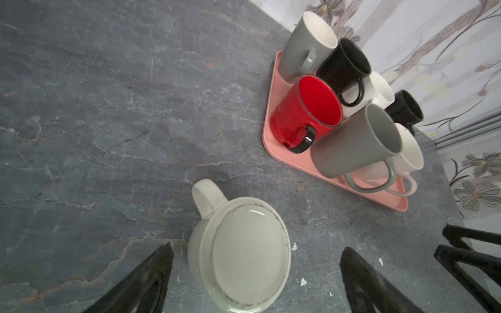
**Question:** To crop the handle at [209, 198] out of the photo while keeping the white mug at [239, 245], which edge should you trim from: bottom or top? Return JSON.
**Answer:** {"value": "top"}

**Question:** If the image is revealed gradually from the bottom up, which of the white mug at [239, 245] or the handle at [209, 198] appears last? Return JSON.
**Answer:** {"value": "the handle"}

